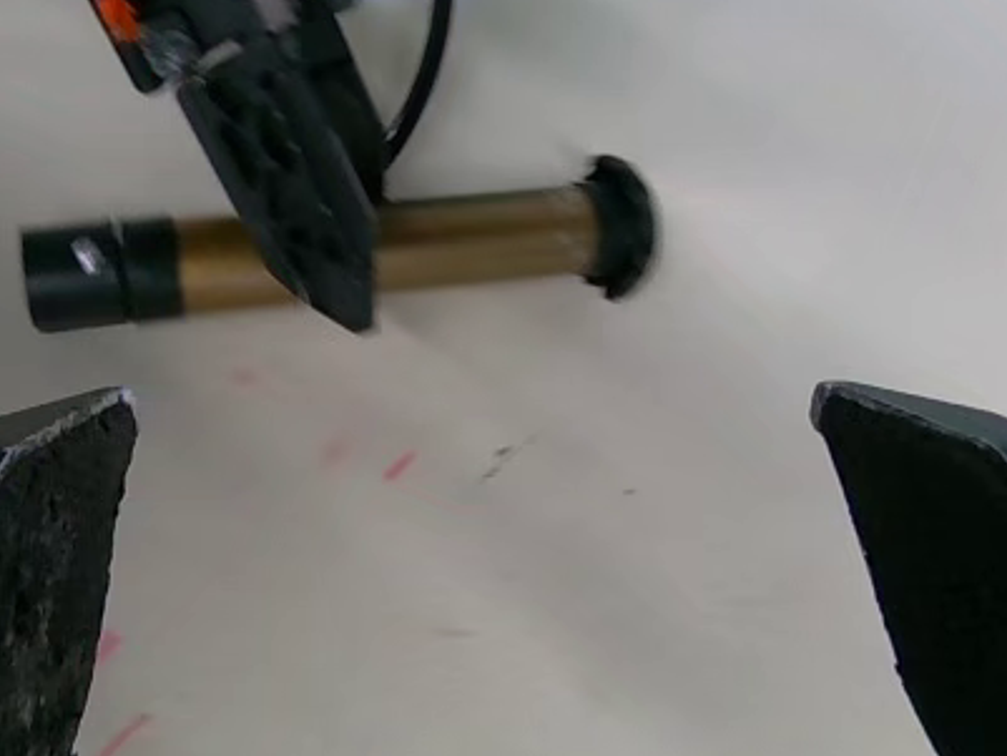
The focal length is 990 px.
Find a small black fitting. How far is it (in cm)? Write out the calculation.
Position in the image: (624, 207)
Edge pixels: (616, 158), (624, 293)
Size in pixels = √((624 - 616)² + (293 - 158)²) = 135 px
Real size ≈ 4.5 cm
Depth = focal length × real size / size in pixels = 990 × 4.5 / 135 = 33.0 cm
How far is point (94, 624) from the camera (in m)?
0.089
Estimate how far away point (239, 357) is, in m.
0.304
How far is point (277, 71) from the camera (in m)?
0.235
